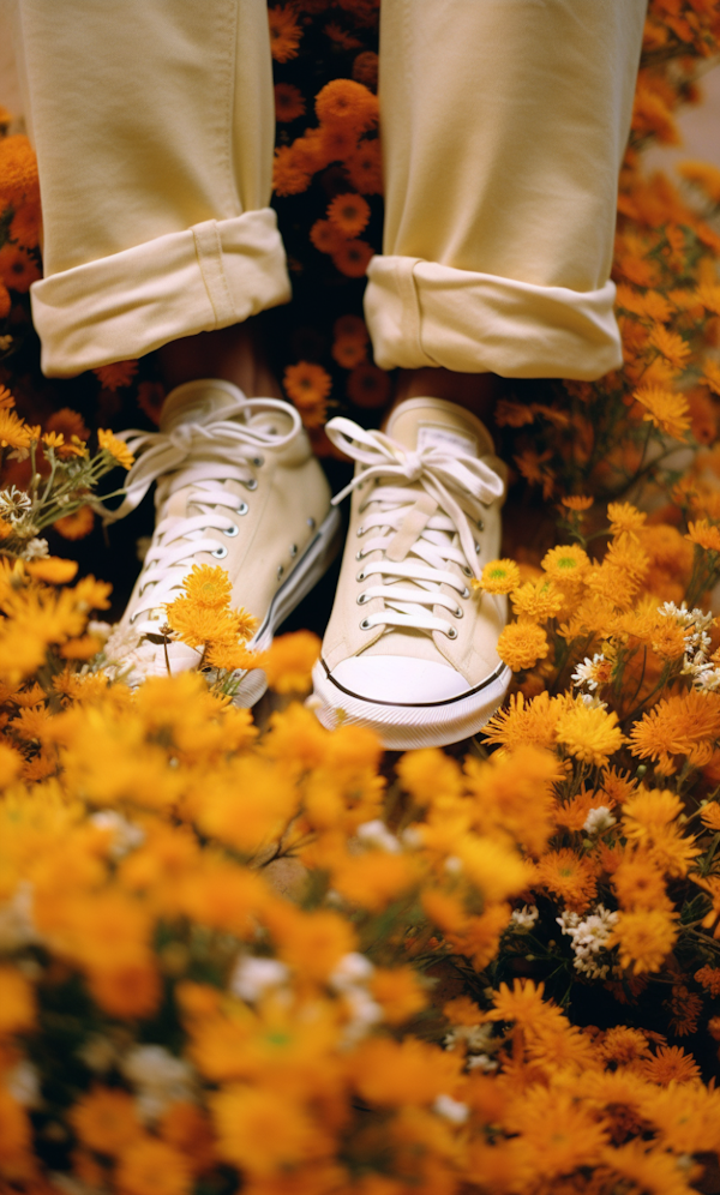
Give me the range from the camera to the spot at (7, 216).
Answer: 22.3 inches
Which of the spot at (311, 179) and the white sneaker at (417, 581) is at the greater distance from the camera?
Answer: The spot at (311, 179)
Is the rolled pant cuff at (159, 292) at less than 30 inches from the camera?
Answer: Yes
Taking depth into account, what's the distance between the white sneaker at (417, 581) and the spot at (7, 216)?
Answer: 12.6 inches
Guess how far the spot at (549, 263) is from the lens.
Answer: 20.6 inches
Is the spot at (283, 515) in excess of 30 inches from the lens?
Answer: No
How much distance lies between the spot at (283, 515) and the rolled pant cuff at (159, 292), point to point?
Answer: 5.6 inches
